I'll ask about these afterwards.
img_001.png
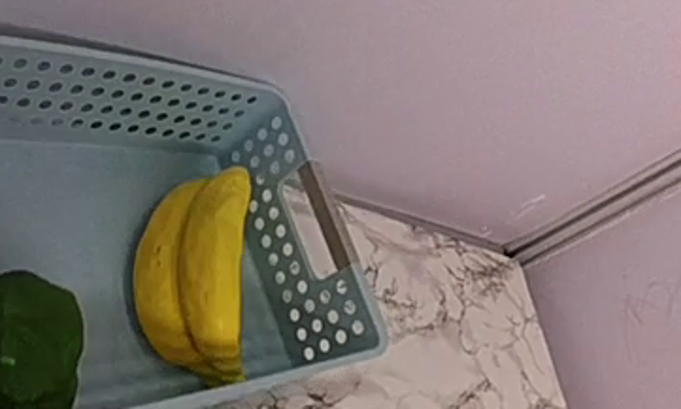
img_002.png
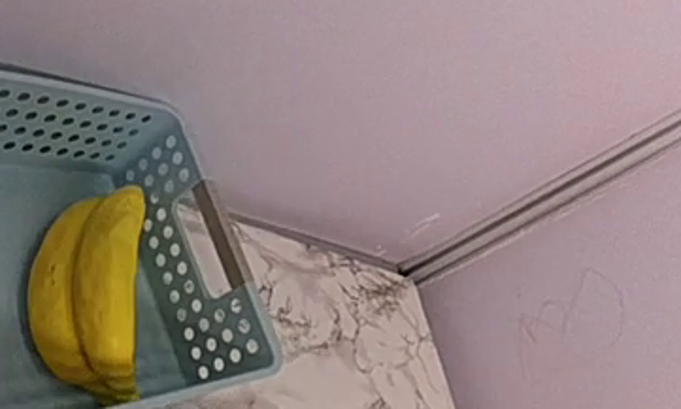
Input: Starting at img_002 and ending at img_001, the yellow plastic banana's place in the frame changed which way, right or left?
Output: right
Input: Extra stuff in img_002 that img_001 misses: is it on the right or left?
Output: right
